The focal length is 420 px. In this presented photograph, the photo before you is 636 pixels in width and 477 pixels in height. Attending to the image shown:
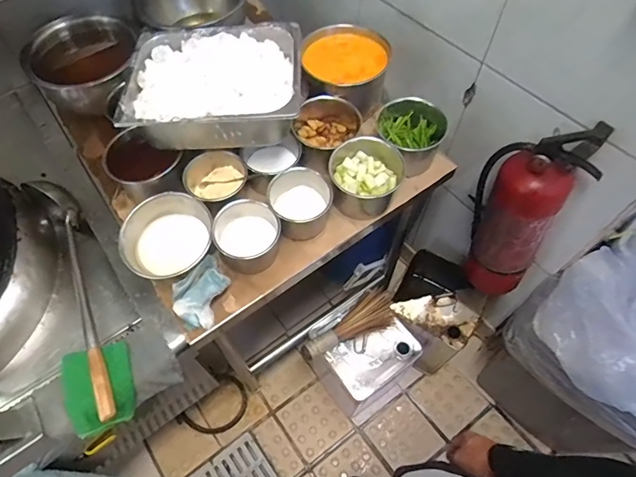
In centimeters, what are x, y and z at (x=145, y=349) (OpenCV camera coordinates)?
(-31.7, 20.3, 74.9)

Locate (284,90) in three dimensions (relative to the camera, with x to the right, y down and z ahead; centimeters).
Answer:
(-6.0, -25.7, 73.3)

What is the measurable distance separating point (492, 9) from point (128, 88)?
736mm

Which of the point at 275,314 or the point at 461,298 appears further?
the point at 275,314

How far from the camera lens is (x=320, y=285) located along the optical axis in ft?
5.119

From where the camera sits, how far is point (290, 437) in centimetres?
135.1

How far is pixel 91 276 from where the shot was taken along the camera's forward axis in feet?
2.858

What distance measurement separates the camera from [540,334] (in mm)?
955

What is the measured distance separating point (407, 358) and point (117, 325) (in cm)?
73.7

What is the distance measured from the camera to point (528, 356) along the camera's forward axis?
101.1 centimetres

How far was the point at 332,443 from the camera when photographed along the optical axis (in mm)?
1338

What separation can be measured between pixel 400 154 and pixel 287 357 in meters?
0.919

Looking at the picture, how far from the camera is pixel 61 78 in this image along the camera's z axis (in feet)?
3.082

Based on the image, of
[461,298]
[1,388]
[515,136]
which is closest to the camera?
[1,388]

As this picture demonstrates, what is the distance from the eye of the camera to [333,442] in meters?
1.338

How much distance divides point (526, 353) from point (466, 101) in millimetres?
599

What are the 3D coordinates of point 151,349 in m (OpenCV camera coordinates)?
(-0.307, 0.203, 0.748)

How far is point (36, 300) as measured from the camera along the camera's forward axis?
800mm

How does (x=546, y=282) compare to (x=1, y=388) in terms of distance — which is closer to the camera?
(x=1, y=388)

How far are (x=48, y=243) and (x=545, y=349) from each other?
3.627ft

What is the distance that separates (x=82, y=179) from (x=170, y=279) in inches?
14.35

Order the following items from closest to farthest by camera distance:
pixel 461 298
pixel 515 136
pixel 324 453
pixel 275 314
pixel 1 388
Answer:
1. pixel 1 388
2. pixel 515 136
3. pixel 461 298
4. pixel 324 453
5. pixel 275 314

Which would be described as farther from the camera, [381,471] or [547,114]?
[381,471]
